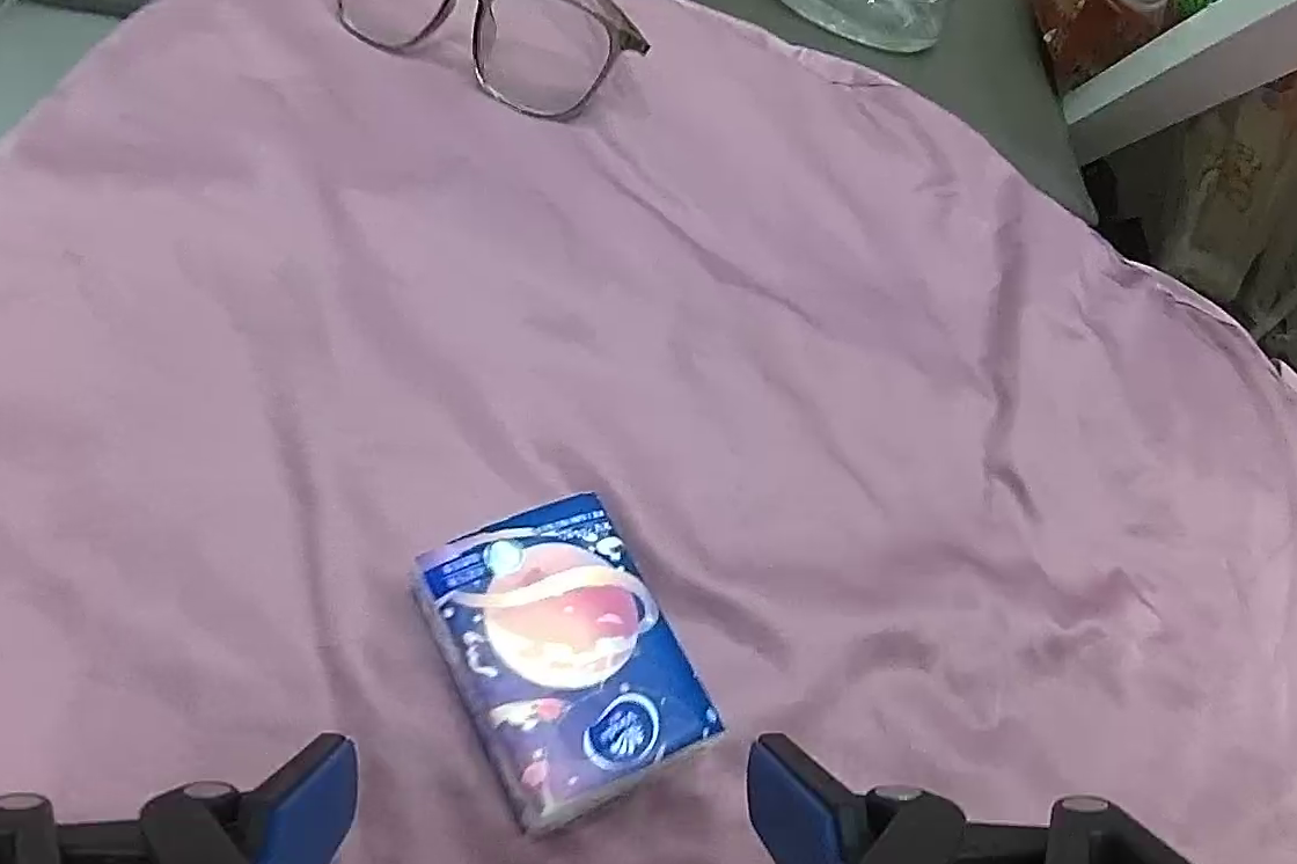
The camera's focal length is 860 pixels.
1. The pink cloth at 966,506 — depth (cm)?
around 25.8 centimeters
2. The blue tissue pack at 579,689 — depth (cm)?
around 19.5 centimeters
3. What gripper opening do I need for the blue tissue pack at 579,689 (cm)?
around 5.2 centimeters
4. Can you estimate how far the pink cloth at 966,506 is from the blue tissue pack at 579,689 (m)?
around 0.150 meters
